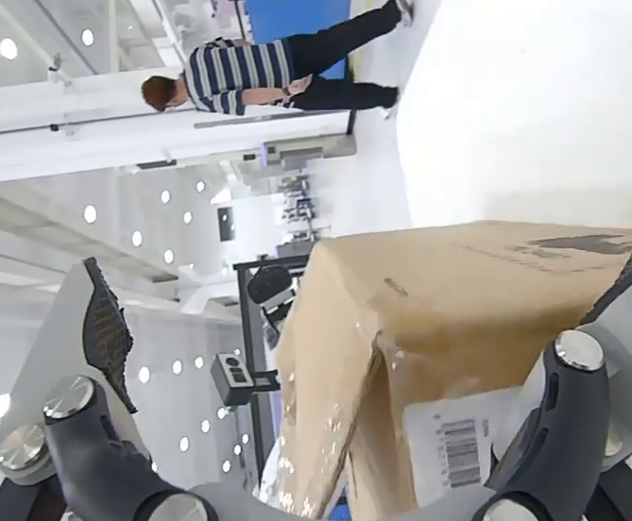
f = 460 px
**Depth estimate for pixel [555, 188], please.
A. 0.551 metres
B. 0.309 metres**
B

**Say how far pixel [552, 77] is from pixel [550, 13].
A. 0.167 metres
B. 0.066 metres
C. 0.042 metres
D. 0.105 metres**
C

**Need depth of pixel [552, 77] from the camera.
A. 0.198 metres
B. 0.287 metres**
B

**Tell me whether pixel [503, 322] is closer to the camera than pixel [627, 4].
A. Yes
B. No**
A

**What's the depth to pixel [550, 13]?
A. 0.087 metres
B. 0.274 metres
C. 0.154 metres
D. 0.049 metres**
B

